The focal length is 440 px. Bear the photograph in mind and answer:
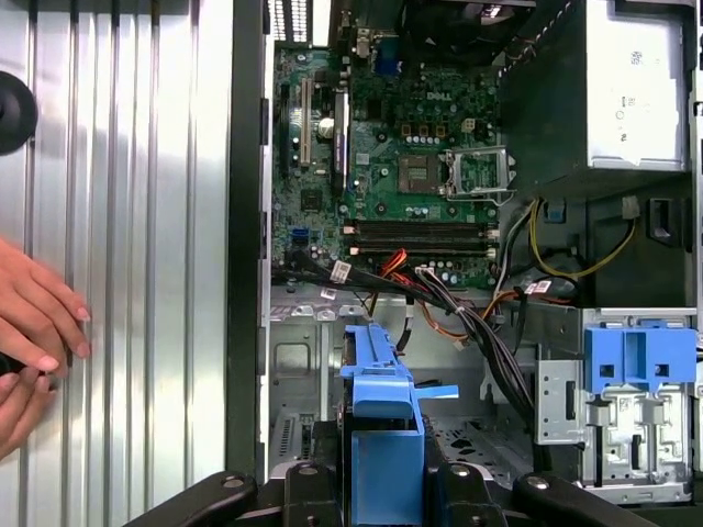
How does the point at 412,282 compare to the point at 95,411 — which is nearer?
the point at 412,282

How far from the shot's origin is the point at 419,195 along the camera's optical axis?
453mm

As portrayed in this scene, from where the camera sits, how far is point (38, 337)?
39.3 cm

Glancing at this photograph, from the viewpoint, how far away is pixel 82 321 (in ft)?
1.431

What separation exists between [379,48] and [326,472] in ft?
1.382

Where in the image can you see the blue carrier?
[386, 434]

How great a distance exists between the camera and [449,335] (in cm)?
44.9

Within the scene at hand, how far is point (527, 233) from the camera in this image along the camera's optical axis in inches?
18.42

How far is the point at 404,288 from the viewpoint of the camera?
1.255 ft

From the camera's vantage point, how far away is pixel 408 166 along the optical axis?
0.451 m

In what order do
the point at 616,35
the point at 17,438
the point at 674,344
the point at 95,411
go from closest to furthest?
the point at 674,344
the point at 616,35
the point at 17,438
the point at 95,411

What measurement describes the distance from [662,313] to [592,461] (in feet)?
0.396

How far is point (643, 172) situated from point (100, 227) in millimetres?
494

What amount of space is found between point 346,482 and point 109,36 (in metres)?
0.498

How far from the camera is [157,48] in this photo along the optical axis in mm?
446

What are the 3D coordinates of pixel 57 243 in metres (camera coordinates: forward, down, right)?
(0.434, -0.025, -0.293)

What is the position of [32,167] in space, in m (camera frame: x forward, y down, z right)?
(0.432, -0.101, -0.317)

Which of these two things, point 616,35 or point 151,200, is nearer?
point 616,35
